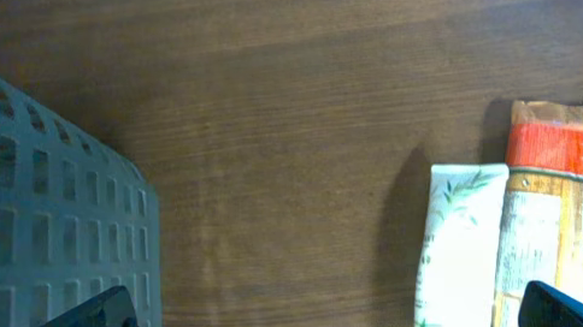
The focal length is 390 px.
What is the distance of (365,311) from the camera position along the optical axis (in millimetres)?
331

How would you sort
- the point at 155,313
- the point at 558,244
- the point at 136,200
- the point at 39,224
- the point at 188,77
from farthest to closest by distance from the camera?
the point at 188,77, the point at 155,313, the point at 136,200, the point at 558,244, the point at 39,224

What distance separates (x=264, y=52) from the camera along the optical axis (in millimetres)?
410

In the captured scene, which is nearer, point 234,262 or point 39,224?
point 39,224

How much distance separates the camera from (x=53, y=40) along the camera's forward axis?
46.9cm

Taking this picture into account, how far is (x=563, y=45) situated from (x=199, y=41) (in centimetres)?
36.5

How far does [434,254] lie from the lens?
0.951 feet

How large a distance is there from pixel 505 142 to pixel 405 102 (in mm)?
98

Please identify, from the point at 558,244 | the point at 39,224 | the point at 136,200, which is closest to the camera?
the point at 39,224

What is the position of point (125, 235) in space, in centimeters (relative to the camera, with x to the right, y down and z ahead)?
(-12.4, 5.4, 30.8)

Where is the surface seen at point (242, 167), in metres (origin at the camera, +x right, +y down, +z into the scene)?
(-0.046, 0.004, 0.385)

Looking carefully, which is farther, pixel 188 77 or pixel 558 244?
pixel 188 77

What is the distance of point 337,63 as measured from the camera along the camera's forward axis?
0.39 metres

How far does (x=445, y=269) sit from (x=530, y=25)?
10.02 inches

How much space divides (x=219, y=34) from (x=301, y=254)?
0.808ft

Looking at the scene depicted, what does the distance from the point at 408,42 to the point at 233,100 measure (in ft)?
0.61

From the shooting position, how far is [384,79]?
0.38m

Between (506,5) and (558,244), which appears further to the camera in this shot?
(506,5)

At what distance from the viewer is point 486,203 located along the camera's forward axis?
0.935 feet

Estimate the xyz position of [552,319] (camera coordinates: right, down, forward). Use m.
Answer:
(0.054, 0.032, 0.075)

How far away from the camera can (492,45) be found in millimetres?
361

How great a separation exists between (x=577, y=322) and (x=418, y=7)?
1.235 feet

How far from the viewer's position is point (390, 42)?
0.38 metres
